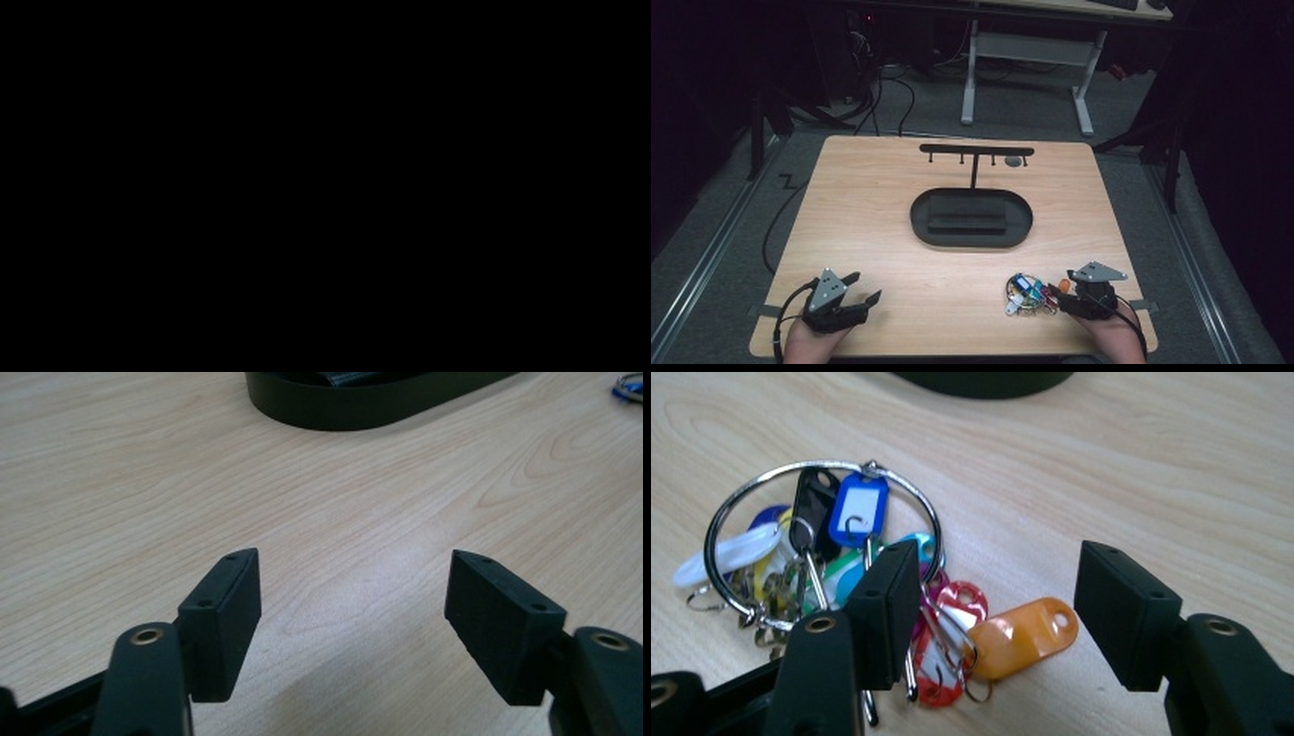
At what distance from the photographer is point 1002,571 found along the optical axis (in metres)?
0.144

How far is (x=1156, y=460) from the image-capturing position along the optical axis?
0.595 feet

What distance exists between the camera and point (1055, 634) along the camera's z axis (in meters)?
0.128

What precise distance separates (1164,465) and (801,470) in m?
0.186

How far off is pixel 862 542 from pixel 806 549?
0.021 m

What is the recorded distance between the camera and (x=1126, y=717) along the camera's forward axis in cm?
12.0

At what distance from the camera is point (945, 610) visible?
5.02 inches

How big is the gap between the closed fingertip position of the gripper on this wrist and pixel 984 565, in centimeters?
3.3

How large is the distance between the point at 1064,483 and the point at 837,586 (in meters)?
0.118

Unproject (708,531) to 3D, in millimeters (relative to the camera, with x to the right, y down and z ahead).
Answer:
(-97, -8, 121)

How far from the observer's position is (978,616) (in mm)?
130

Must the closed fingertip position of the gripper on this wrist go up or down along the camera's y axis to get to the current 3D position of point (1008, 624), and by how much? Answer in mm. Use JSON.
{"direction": "down", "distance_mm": 21}

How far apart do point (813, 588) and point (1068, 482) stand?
0.129 metres

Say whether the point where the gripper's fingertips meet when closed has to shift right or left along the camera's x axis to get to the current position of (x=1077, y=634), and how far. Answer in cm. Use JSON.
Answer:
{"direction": "right", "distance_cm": 3.3}

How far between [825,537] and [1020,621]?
3.35 inches

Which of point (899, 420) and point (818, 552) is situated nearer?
point (818, 552)

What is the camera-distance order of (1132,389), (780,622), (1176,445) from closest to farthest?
(780,622) → (1176,445) → (1132,389)

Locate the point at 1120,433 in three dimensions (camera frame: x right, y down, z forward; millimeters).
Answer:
(86, -69, 189)

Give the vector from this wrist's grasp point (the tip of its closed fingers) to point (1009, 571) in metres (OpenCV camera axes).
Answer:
(0.008, 0.001, 0.032)

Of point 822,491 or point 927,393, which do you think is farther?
point 927,393

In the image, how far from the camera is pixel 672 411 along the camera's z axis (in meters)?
0.175

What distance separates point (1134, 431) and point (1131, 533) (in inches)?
2.83

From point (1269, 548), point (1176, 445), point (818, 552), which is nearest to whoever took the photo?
point (818, 552)

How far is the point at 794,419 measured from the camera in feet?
0.584

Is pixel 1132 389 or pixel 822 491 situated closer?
pixel 822 491

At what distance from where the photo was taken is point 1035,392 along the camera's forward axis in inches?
7.83

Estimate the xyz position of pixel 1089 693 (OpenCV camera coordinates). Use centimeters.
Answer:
(4.4, 5.2, 12.3)
